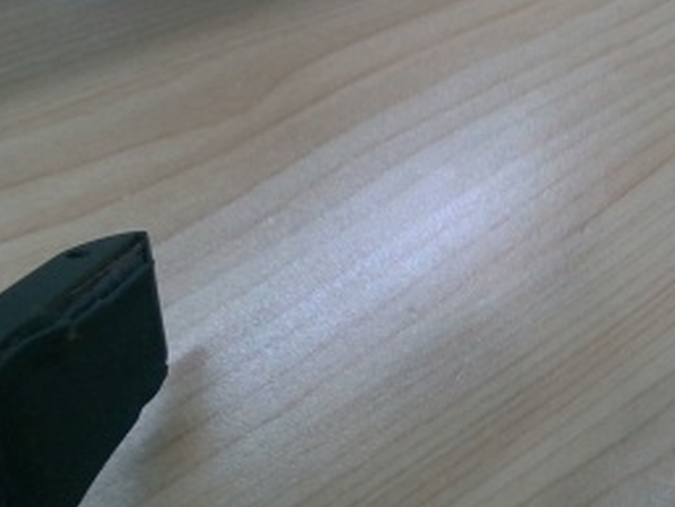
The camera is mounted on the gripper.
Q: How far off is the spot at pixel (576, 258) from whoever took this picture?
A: 13.2 centimeters.
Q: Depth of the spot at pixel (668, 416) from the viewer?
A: 11.6 centimeters.
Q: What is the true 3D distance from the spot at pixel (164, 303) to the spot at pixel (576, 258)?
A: 9.4 centimeters.
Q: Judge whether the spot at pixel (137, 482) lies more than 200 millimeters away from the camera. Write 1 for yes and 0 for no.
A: 0
